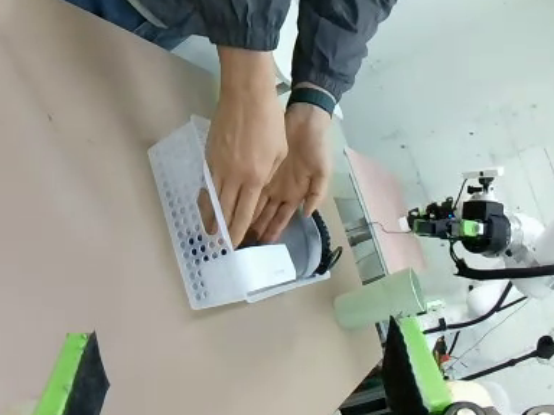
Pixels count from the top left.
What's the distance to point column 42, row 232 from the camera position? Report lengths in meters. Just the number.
0.402
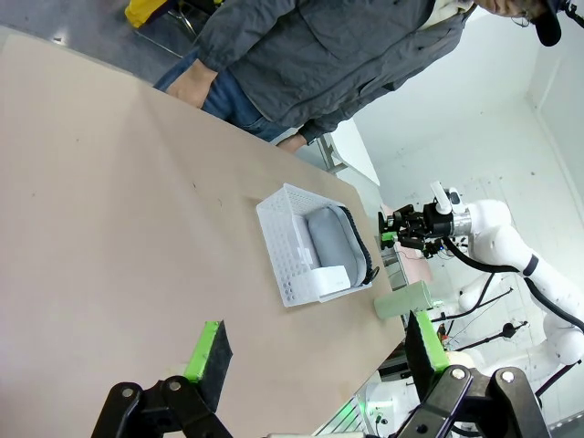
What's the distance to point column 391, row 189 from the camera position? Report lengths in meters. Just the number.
3.440
